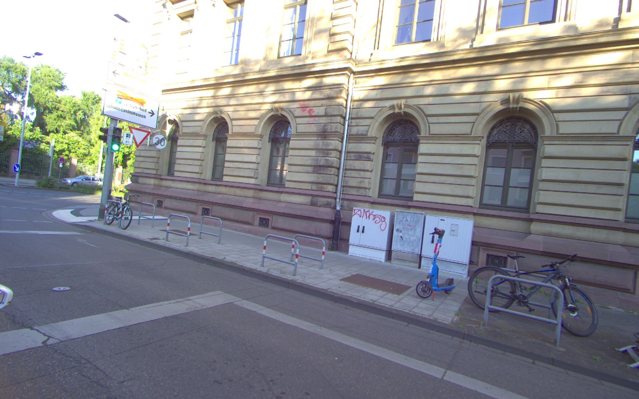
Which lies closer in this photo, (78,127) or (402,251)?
(402,251)

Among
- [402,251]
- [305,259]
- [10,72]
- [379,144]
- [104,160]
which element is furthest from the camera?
[10,72]

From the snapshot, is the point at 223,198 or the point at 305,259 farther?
the point at 223,198

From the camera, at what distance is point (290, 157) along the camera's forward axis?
37.2ft

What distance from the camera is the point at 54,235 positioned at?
8.29 m

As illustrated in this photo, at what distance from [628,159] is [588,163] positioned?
69 centimetres

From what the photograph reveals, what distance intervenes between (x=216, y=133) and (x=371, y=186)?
7.55 meters

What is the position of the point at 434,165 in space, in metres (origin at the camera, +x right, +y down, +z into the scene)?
(3.17, -1.16, 9.17)

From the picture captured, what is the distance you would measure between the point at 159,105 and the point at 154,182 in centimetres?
390

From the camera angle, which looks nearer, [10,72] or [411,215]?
[411,215]

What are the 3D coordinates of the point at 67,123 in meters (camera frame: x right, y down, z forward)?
(-46.58, -15.04, 60.31)

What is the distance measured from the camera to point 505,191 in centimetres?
883

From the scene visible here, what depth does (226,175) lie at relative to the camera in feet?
42.6

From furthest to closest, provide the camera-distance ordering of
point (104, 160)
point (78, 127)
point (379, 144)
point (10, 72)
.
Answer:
point (78, 127)
point (10, 72)
point (104, 160)
point (379, 144)

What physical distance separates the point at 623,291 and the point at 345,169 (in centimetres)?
733

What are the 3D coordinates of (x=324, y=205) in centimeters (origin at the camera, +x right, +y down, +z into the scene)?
(11, -9, 1054)

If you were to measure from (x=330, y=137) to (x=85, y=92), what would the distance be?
7401 cm

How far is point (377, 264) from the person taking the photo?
8.88 metres

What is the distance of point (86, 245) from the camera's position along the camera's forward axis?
24.7 feet

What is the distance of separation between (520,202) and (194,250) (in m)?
8.44

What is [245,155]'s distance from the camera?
40.8 ft

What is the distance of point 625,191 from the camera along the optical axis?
280 inches

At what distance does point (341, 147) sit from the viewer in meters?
10.6
